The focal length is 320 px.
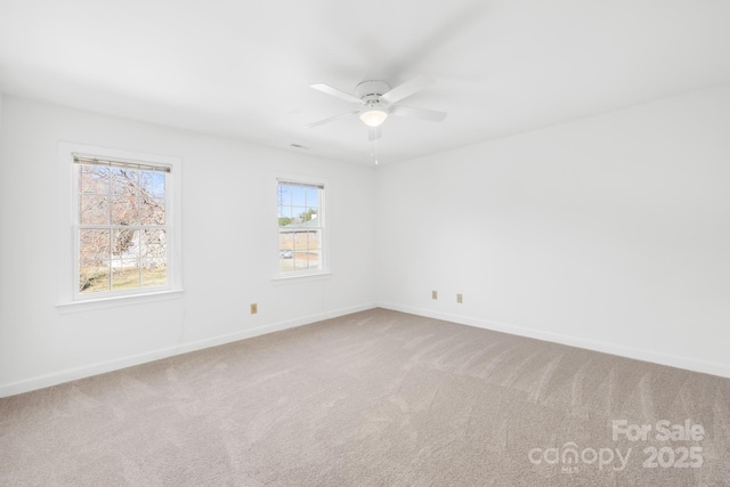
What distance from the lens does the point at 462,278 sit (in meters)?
4.43

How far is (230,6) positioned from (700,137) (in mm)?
3798

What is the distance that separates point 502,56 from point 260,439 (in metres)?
2.93

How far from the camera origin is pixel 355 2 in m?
1.67

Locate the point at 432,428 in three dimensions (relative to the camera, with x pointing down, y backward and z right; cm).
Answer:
(119, -206, 44)

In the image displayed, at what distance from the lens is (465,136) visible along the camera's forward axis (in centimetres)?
389

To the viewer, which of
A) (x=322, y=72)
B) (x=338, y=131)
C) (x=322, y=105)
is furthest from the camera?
(x=338, y=131)

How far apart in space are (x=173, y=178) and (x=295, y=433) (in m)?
2.84

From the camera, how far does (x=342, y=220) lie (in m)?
5.03

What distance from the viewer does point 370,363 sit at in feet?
10.3

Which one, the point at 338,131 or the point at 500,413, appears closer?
the point at 500,413

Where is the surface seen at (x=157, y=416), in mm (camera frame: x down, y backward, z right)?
(1208, -2238, -1442)

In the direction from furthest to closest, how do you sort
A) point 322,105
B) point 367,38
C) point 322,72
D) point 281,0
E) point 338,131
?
1. point 338,131
2. point 322,105
3. point 322,72
4. point 367,38
5. point 281,0

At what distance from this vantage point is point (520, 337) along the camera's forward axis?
3834 mm

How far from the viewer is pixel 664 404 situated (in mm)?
2299

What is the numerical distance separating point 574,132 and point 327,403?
361 cm

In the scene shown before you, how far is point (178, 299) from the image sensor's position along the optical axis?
343 cm

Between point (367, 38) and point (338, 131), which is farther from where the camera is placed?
point (338, 131)

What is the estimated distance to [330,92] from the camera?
2.12 metres

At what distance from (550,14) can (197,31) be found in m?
2.00

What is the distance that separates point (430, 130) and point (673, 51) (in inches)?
78.1

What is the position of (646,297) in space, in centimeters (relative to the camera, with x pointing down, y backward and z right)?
(51, -307, 268)

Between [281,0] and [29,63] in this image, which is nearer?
[281,0]
